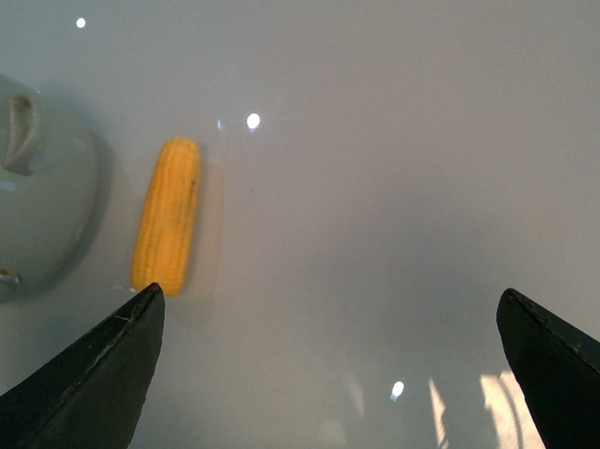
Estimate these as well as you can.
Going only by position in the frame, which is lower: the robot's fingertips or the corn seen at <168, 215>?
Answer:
The robot's fingertips
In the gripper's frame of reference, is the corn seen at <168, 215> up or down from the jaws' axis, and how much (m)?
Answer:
0.125 down
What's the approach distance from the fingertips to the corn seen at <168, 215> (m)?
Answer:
0.249
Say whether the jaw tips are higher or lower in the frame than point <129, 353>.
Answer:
Higher
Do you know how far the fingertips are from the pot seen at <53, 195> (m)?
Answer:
0.379
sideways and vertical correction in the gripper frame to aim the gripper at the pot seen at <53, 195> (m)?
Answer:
0.245 left / 0.113 down
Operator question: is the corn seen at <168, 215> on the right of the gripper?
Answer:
No
